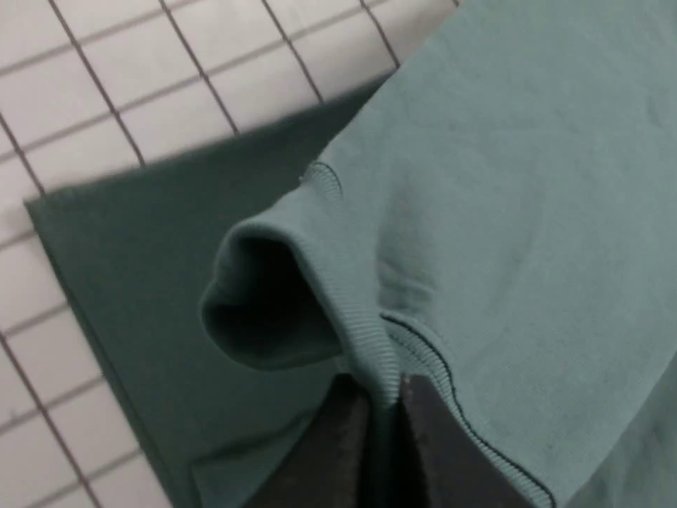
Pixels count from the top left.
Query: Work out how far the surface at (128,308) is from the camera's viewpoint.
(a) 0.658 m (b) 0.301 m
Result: (b)
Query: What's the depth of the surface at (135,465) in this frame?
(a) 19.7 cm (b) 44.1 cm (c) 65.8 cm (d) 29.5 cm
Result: (d)
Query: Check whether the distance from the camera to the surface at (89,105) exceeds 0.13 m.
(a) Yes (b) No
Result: (a)
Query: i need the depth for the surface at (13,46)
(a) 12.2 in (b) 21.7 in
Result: (a)
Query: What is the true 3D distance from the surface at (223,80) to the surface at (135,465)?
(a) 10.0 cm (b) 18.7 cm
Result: (b)
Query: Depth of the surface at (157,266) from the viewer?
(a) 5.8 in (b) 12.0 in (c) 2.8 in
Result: (b)
